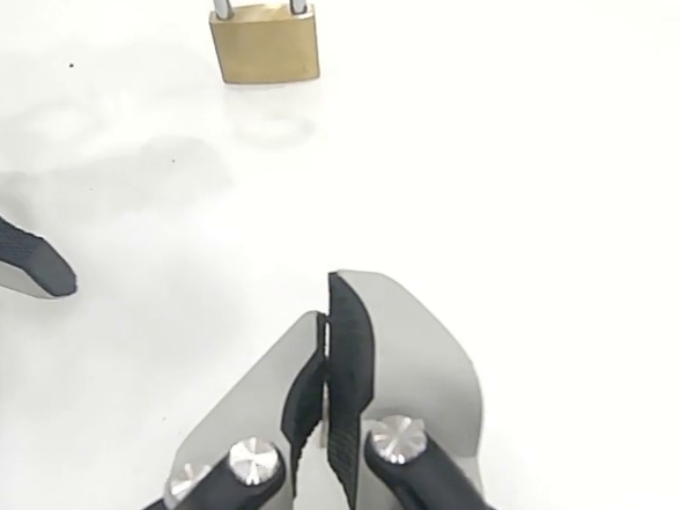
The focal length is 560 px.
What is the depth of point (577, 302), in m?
0.191
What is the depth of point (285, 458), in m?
0.090
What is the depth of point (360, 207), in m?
0.216
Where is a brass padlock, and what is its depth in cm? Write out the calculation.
Position in the image: (258, 42)
Endpoints: (213, 11), (306, 3)
Size in pixels = √((306 - 213)² + (11 - 3)²) = 93 px
Actual size ≈ 3.9 cm
Depth = focal length · actual size / size in pixels = 560 · 3.9 / 93 = 23.5 cm
